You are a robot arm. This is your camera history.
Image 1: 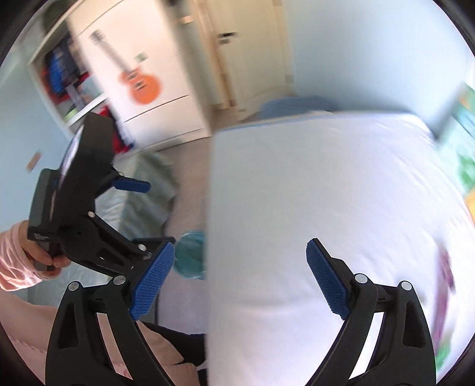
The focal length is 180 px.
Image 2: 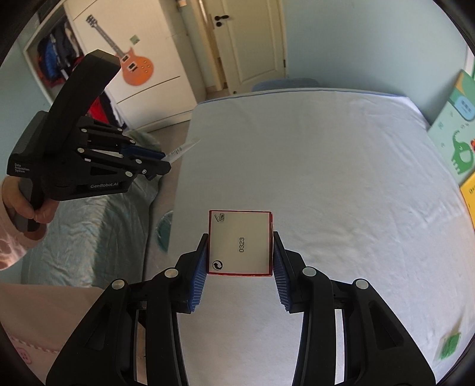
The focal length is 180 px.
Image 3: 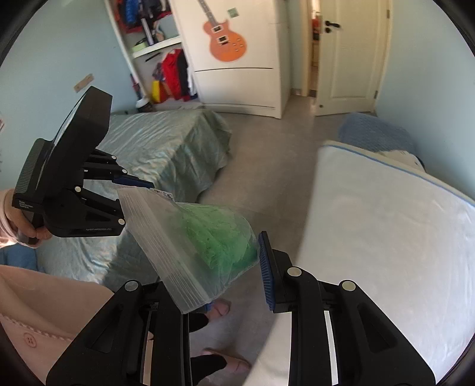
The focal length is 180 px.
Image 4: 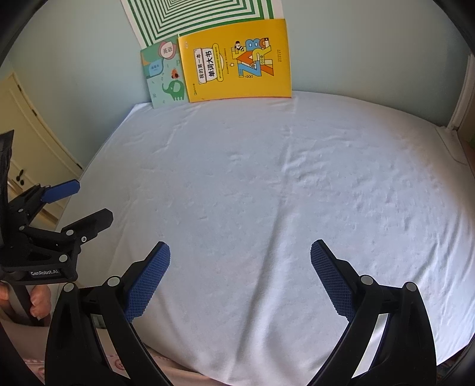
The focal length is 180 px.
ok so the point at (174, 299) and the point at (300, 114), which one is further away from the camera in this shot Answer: The point at (300, 114)
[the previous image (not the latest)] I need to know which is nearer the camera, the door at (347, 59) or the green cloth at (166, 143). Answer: The green cloth
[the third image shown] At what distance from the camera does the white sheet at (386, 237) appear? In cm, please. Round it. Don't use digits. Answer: Twenty centimetres
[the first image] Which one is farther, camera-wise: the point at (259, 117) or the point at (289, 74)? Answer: The point at (289, 74)
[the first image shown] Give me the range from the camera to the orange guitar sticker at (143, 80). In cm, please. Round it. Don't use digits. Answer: One hundred nineteen centimetres
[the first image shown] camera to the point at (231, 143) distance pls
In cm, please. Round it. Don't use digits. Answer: Forty-three centimetres
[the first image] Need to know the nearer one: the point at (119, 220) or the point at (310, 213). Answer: The point at (310, 213)
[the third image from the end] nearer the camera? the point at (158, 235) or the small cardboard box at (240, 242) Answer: The small cardboard box at (240, 242)
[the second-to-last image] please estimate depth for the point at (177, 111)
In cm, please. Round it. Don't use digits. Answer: One hundred two centimetres
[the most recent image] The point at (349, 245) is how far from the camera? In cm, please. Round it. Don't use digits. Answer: Twenty-two centimetres
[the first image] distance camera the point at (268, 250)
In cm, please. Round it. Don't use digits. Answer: Twenty-seven centimetres
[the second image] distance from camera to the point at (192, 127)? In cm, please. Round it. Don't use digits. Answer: Thirty-seven centimetres
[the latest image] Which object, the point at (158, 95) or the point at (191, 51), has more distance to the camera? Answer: The point at (158, 95)
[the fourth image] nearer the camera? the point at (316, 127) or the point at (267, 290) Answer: The point at (267, 290)
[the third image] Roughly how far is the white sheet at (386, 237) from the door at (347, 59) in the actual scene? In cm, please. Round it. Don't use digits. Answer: One hundred sixty-two centimetres
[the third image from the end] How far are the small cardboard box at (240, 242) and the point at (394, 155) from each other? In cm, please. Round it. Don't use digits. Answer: Thirty-five centimetres
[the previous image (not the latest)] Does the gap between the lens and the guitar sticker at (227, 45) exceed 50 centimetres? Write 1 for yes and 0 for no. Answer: 1
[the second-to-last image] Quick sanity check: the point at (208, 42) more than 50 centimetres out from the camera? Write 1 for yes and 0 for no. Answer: 1
